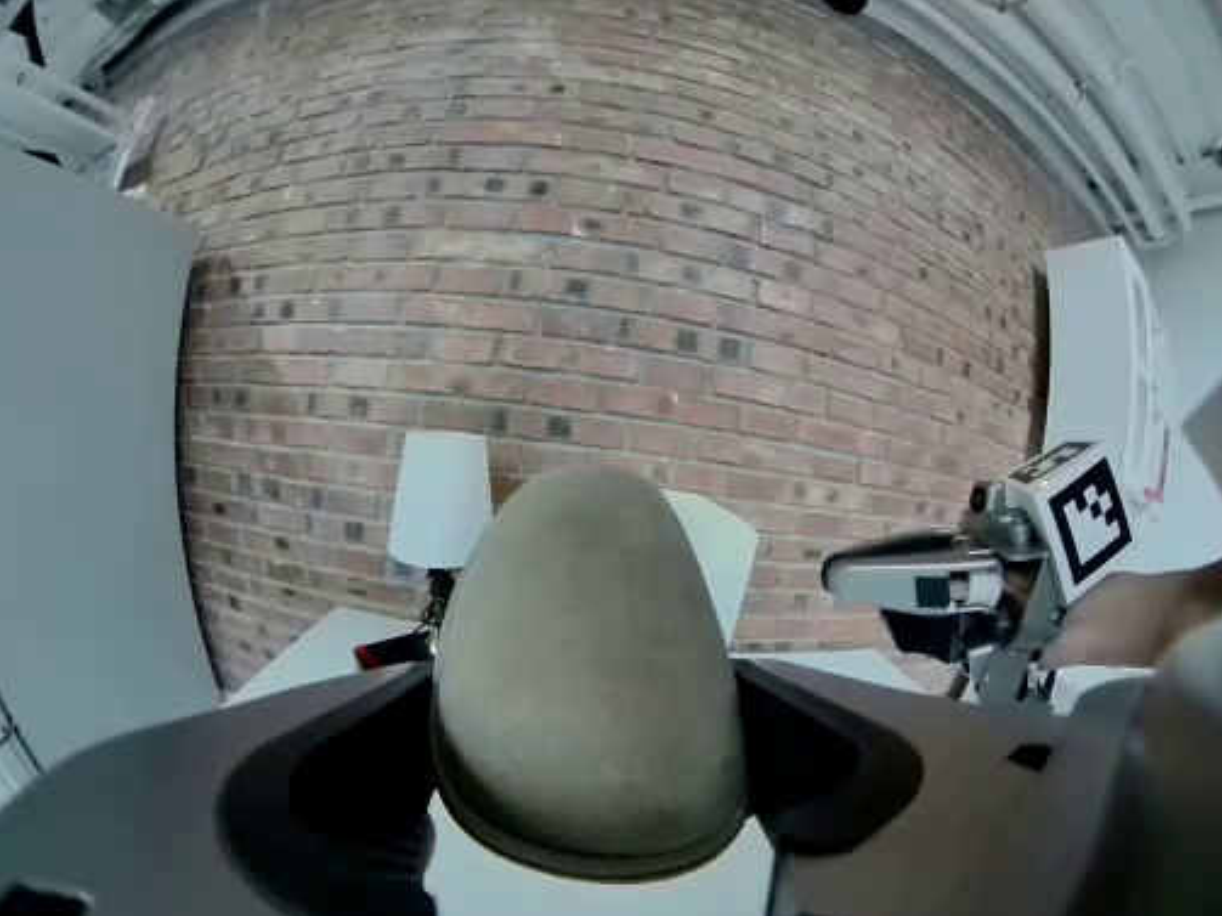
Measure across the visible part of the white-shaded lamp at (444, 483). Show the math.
Physical size ≈ 17.9 cm
Endpoints: (433, 566), (452, 434)
Size in the image = √((452 − 433)² + (566 − 434)²) = 133 px
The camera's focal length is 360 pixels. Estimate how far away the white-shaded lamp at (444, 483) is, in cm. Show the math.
Depth = focal length × physical size ÷ size in the image = 360 × 17.9 ÷ 133 = 48.5 cm
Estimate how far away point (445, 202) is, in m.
0.53
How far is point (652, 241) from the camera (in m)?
0.57
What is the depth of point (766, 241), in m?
0.58
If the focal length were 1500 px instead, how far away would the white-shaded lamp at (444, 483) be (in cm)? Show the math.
Depth = focal length × physical size ÷ size in the image = 1500 × 17.9 ÷ 133 = 201.9 cm
